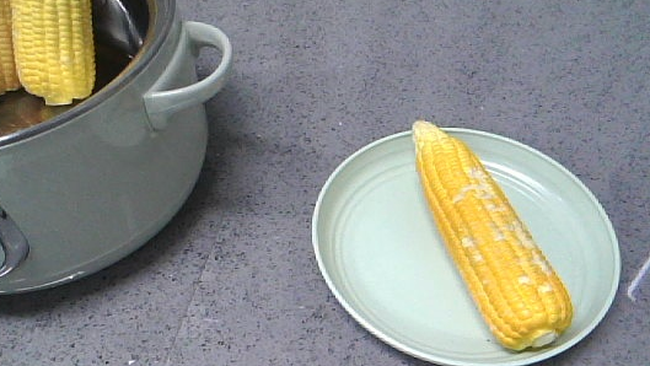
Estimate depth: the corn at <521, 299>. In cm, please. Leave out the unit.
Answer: 34.1
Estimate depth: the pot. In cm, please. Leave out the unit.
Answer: 31.6
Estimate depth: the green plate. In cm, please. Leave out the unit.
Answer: 40.4
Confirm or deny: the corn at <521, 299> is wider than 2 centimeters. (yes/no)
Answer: yes
